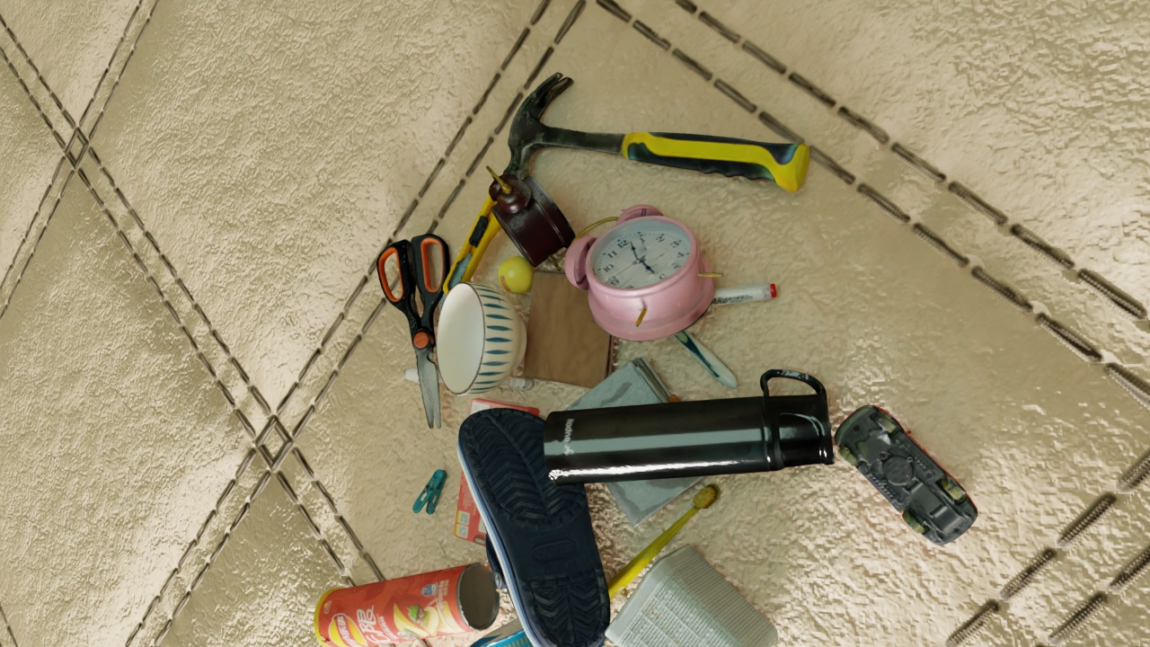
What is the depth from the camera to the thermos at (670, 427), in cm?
72.6
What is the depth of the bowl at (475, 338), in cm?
86.0
